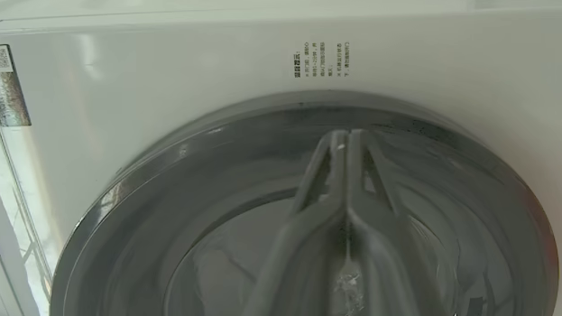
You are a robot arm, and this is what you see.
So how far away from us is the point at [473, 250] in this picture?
~41.4 cm

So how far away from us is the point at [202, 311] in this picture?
~48.0 cm

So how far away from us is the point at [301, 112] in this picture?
~34.2 cm

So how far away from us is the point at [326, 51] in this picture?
~35.6 cm

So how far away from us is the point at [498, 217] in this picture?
~38.7 cm

